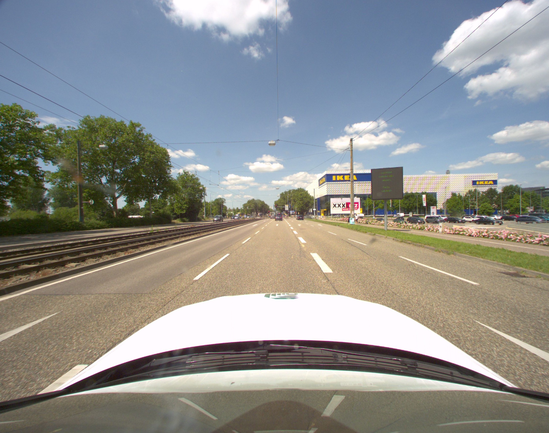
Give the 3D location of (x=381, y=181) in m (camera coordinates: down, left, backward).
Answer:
(-2.84, -8.87, -17.58)

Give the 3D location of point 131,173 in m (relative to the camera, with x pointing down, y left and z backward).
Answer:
(-6.60, 23.47, -32.89)

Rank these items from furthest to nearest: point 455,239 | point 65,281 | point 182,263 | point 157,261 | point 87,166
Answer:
point 87,166 > point 455,239 > point 157,261 > point 182,263 > point 65,281

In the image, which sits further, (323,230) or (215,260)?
(323,230)

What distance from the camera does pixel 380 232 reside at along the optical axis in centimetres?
1611

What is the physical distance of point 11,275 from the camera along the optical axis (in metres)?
5.32

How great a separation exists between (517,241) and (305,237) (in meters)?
11.0

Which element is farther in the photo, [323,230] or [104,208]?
[104,208]

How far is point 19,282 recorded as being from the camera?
483cm

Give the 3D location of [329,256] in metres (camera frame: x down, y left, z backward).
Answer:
(1.47, -1.84, -7.44)

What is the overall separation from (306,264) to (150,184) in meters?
39.0

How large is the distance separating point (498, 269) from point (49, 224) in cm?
3524

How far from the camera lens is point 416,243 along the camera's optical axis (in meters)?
10.5

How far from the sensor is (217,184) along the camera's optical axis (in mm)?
26947

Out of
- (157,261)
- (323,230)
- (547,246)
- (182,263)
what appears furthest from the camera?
(323,230)

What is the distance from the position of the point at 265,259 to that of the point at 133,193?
42.0m

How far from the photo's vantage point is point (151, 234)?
633 inches

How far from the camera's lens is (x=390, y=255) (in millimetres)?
7604

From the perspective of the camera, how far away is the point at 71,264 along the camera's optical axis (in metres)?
6.59

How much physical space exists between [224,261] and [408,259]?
6247 mm

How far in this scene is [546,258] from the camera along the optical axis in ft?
20.9

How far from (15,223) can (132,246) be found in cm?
2028

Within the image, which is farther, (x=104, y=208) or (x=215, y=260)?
(x=104, y=208)
